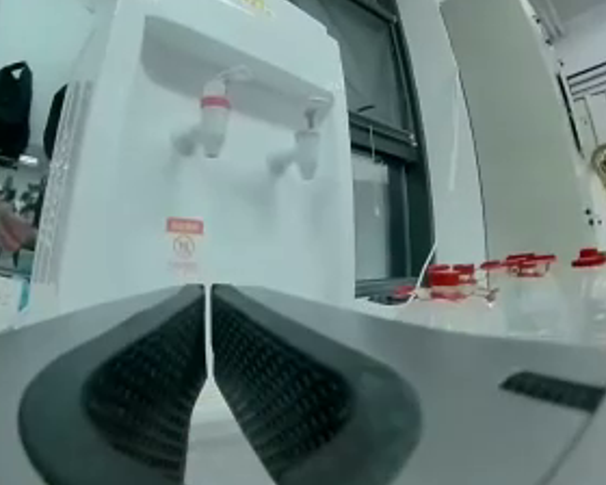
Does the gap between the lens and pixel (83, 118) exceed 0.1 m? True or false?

true

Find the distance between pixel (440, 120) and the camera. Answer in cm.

The depth is 160.9 cm.

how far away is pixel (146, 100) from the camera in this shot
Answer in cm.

22.5 cm.

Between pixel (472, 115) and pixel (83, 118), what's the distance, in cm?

roughly 171.5 cm

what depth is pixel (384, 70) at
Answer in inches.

63.3 in, roughly.

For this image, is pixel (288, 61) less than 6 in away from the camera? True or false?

false

